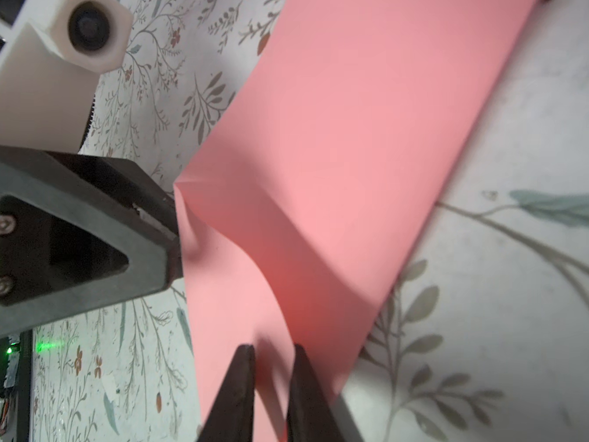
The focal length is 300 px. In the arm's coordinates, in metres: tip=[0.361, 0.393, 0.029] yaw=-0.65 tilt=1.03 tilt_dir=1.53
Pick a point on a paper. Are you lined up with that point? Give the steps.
Paper: at (307, 188)
Going straight down, the gripper lands at: (268, 362)
Gap right in the picture ≈ 0.015 m
Gap up in the picture ≈ 0.051 m
Picture right, in the arm's axes = (cos(yaw), sin(yaw)) = (cos(-0.65), sin(-0.65)) = (0.796, -0.605)
Picture up, in the arm's axes = (-sin(yaw), cos(yaw)) = (0.605, 0.796)
Move = gap right × picture right + gap up × picture up = 0.015 × (0.796, -0.605) + 0.051 × (0.605, 0.796) = (0.043, 0.032) m
New position = tip + move = (0.361, 0.393) + (0.043, 0.032) = (0.404, 0.425) m
Distance to move = √(0.043² + 0.032²) = 0.054 m
Lined up (within 0.02 m)? 0.054 ≥ 0.02, so no
